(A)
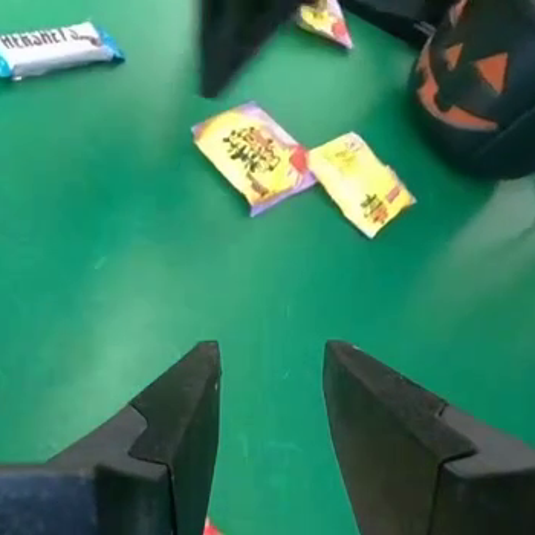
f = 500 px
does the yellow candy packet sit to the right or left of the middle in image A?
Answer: right
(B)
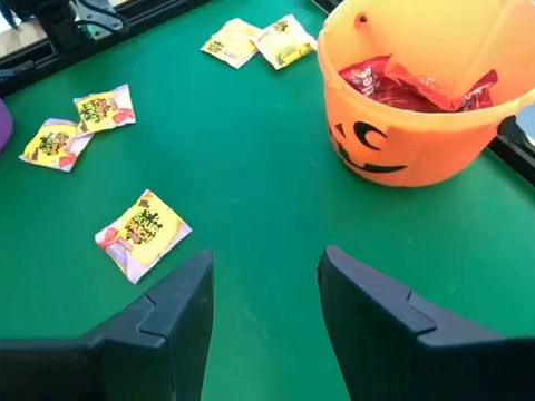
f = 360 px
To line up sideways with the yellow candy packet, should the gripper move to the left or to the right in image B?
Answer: left
